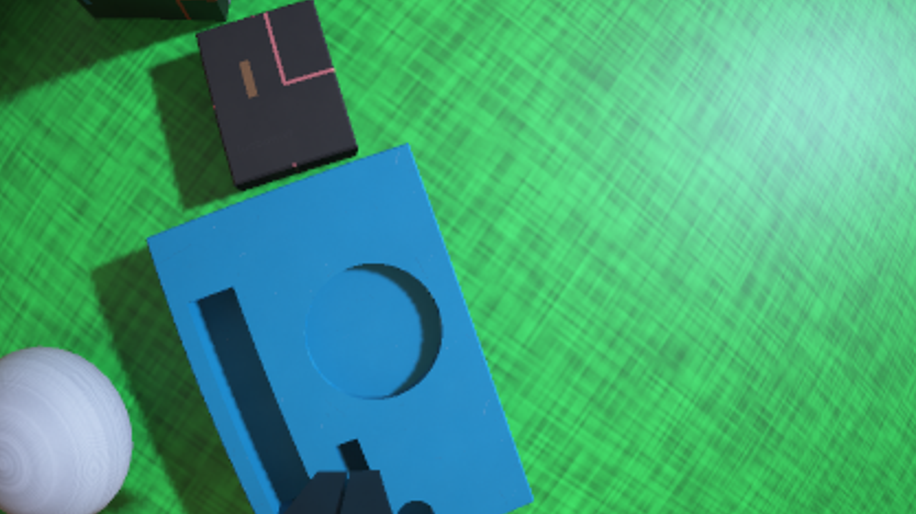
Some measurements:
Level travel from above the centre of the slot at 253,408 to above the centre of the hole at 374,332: 0.04 meters
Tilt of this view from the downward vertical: 11°
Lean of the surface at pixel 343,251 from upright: 90°
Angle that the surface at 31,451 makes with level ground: 22°
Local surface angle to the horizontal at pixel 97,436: 64°
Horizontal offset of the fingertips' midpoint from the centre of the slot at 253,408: 0.03 meters
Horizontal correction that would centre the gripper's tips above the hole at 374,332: 0.03 meters
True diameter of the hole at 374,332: 0.04 meters
